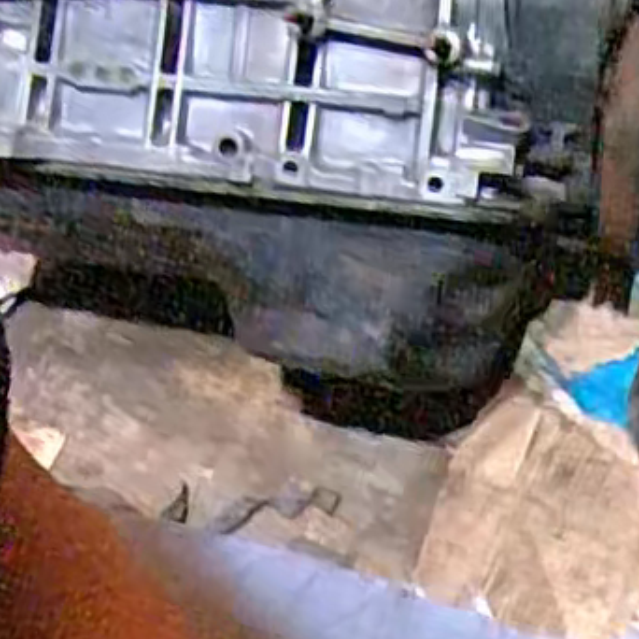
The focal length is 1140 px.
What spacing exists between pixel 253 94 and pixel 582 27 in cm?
20.9

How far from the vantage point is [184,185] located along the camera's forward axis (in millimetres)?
742

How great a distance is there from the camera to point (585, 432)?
818 mm

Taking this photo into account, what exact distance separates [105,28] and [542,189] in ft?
0.986

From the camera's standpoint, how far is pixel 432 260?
71.5cm

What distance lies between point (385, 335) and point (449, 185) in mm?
126

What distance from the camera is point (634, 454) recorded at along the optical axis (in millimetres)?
823

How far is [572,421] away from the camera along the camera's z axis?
82.9cm

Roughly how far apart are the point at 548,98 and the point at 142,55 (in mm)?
261

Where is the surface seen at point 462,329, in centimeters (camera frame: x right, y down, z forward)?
(9.6, 0.7, 75.6)

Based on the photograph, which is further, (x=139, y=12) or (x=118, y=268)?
(x=118, y=268)

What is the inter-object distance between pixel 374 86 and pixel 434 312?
15.3 cm

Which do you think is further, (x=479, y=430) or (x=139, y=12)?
(x=479, y=430)

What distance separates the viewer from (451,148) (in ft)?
2.252

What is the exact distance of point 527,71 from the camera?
0.676 m

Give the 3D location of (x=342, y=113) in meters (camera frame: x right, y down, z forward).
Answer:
(0.015, -0.129, 0.704)

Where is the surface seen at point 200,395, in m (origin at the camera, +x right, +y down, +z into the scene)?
(-0.092, 0.059, 0.922)

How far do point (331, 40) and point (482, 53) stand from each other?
0.095m

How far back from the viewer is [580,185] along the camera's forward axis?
2.360 ft

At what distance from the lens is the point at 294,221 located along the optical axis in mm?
734
